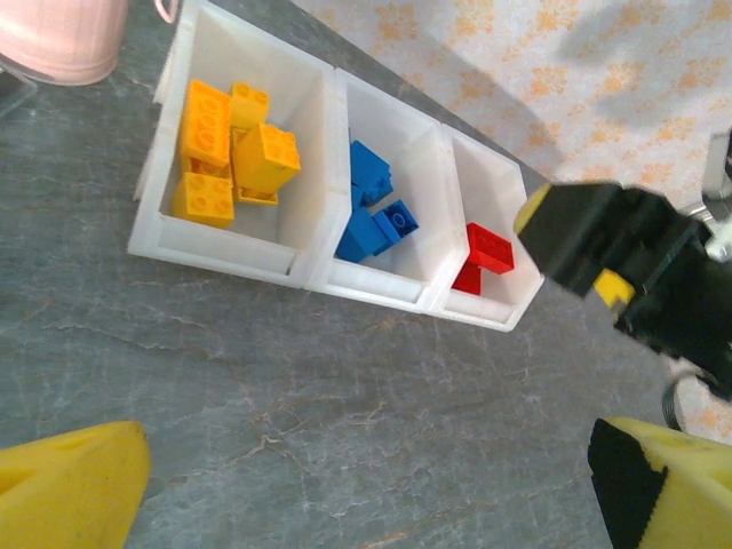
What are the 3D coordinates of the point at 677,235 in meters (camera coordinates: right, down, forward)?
(0.153, -0.020, 0.215)

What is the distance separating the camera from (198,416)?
287mm

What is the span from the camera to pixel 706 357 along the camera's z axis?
21.8 cm

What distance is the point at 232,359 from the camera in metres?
0.31

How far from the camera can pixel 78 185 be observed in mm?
296

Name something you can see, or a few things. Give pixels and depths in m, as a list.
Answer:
- yellow-orange bricks (229, 143): 0.332 m
- tray (325, 173): 0.322 m

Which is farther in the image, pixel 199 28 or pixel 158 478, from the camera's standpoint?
pixel 199 28

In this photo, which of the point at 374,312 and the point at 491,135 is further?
the point at 491,135

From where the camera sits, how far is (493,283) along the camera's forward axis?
48.3cm

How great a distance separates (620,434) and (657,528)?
0.01m

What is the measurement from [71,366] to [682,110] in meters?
0.78

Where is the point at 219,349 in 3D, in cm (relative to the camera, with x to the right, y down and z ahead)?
(-9.8, 5.1, 31.1)

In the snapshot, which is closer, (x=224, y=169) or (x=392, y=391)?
(x=224, y=169)

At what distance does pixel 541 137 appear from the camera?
2.250 ft

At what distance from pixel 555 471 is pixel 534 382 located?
0.09m

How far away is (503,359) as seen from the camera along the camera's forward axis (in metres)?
0.49

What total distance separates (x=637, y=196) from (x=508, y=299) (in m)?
0.25

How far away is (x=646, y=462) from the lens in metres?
0.07
